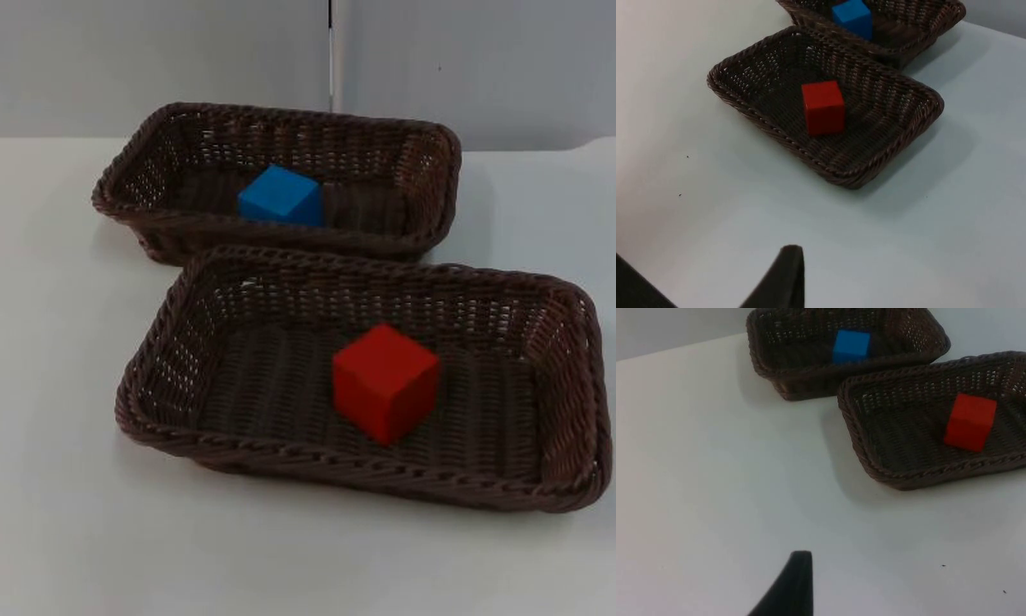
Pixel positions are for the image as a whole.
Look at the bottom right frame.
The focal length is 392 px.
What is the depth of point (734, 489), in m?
0.497
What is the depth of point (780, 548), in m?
0.441
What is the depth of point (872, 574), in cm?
41.8
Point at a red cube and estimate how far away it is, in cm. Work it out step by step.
Position in the image: (970, 420)
Opposite edges: (963, 448), (977, 397)
Apparent size = sqrt((977 - 963)^2 + (448 - 397)^2) = 53 px
Physical size ≈ 6.6 cm
Distance = focal length * physical size / apparent size = 392 * 6.6 / 53 = 48.8 cm
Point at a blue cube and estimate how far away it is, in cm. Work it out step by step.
Position in the image: (852, 344)
Opposite edges: (834, 346), (868, 349)
Apparent size = sqrt((868 - 834)^2 + (349 - 346)^2) = 34 px
Physical size ≈ 5.1 cm
Distance = focal length * physical size / apparent size = 392 * 5.1 / 34 = 58.8 cm
